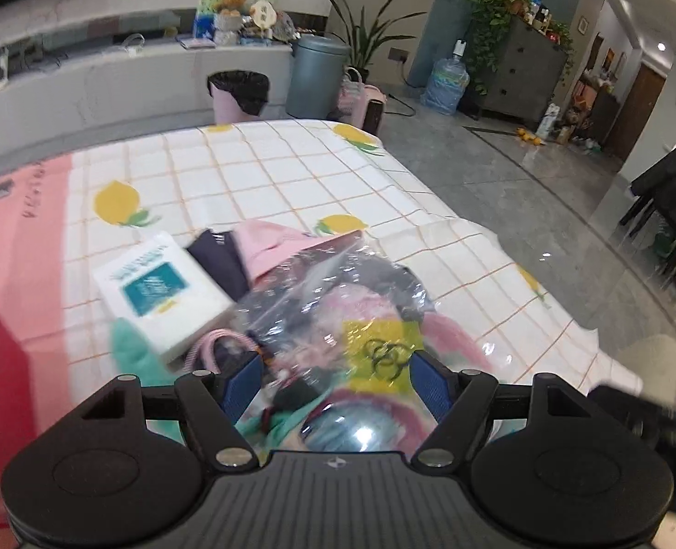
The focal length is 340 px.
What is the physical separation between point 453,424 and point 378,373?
0.330ft

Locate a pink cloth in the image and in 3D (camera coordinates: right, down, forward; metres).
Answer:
[265,244], at (-0.049, -0.020, 0.229)

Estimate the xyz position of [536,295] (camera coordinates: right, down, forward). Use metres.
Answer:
(0.206, 0.021, 0.315)

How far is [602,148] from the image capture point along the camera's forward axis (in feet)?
12.92

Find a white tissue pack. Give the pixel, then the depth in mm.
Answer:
(159, 285), 192 mm

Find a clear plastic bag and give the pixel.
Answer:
[357, 308]

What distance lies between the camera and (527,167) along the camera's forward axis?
6.154ft

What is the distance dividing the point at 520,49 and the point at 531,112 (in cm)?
78.3

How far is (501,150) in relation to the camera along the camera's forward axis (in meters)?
1.94

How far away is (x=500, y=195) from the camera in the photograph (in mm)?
1418

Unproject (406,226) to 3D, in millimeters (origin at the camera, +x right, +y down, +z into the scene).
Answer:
(65, -45, 321)

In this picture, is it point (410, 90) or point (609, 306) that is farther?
point (410, 90)

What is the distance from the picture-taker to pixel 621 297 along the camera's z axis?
1150 mm

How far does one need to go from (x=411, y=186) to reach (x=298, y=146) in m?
0.14

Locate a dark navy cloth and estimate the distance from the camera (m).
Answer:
[219,262], 0.222 m

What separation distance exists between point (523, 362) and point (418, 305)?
112 mm

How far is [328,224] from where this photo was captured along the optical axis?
30.8 cm

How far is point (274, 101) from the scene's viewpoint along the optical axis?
58.78 inches

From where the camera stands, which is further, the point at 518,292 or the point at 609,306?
the point at 609,306

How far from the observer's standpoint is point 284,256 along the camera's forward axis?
0.22m

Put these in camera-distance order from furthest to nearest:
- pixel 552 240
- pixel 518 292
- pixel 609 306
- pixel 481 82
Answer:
pixel 481 82 → pixel 552 240 → pixel 609 306 → pixel 518 292

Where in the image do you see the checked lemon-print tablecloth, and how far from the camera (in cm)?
[288,170], 35.8 cm
